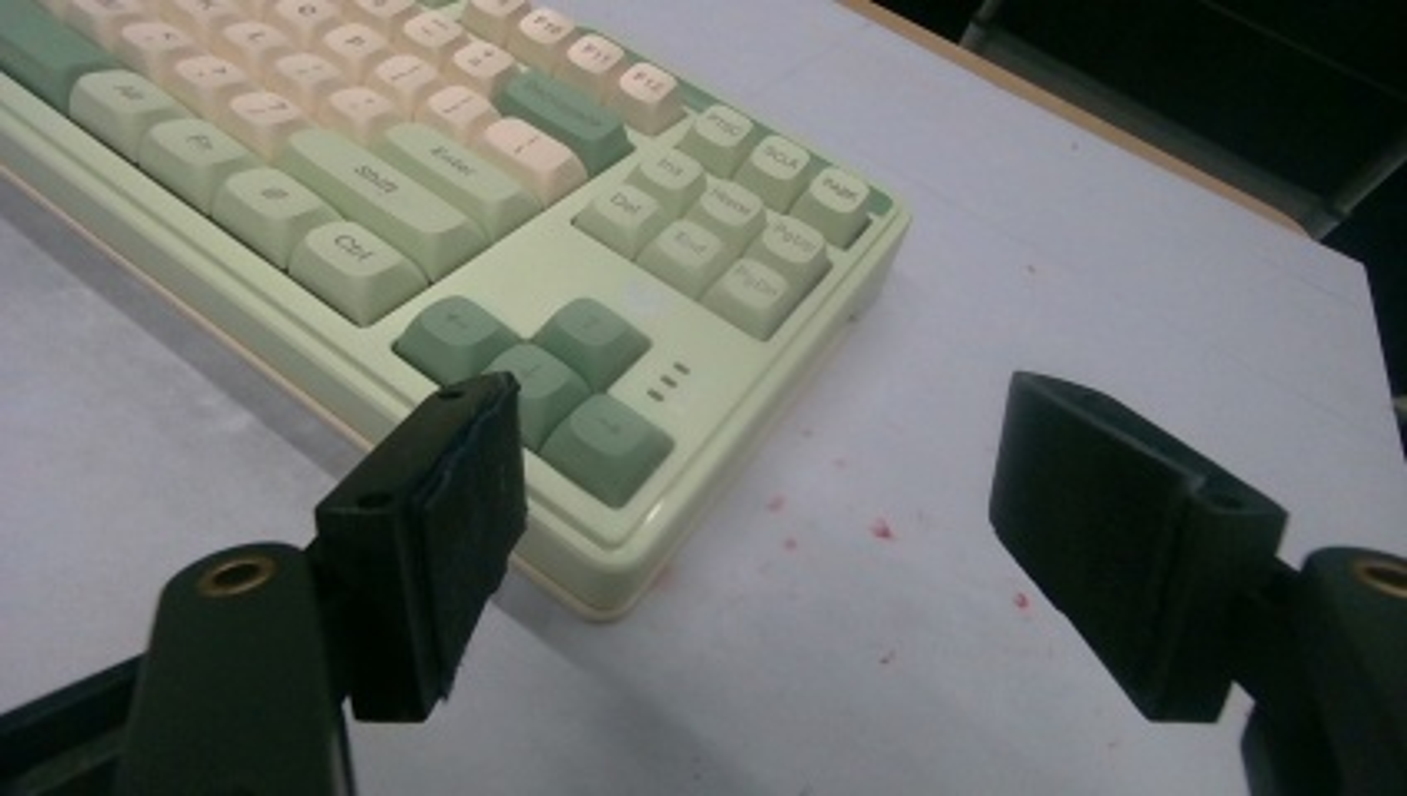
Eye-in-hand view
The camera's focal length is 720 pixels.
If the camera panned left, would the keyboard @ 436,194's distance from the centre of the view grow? No
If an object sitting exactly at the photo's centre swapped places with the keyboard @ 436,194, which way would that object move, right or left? Left
